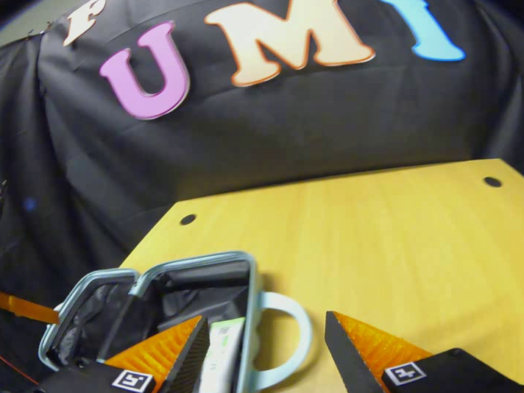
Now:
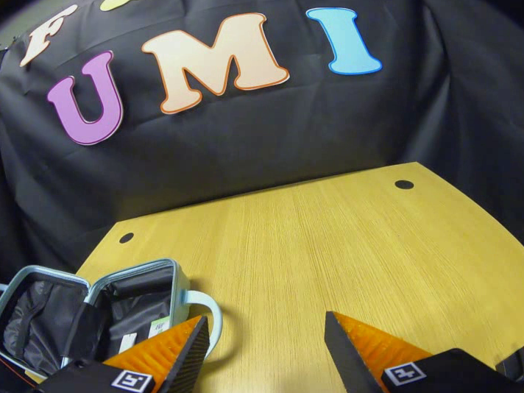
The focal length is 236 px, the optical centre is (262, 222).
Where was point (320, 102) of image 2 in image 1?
[407, 85]
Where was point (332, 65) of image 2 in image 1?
[416, 49]
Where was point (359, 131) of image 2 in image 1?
[445, 119]
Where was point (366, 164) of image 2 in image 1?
[450, 156]
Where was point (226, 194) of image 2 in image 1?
[304, 178]
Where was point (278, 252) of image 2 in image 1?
[370, 247]
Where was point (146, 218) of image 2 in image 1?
[211, 199]
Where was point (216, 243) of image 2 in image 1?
[295, 232]
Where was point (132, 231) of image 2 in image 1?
[194, 212]
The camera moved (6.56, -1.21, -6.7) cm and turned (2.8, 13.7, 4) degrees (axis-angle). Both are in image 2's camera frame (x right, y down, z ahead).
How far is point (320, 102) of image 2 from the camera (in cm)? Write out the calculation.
Match in image 1: (407, 85)
Lens distortion: too large to triangulate
Depth by eye ≈ 57.3 cm
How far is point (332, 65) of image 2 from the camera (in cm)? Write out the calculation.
Match in image 1: (416, 49)
Lens distortion: too large to triangulate
Depth by eye ≈ 50.5 cm
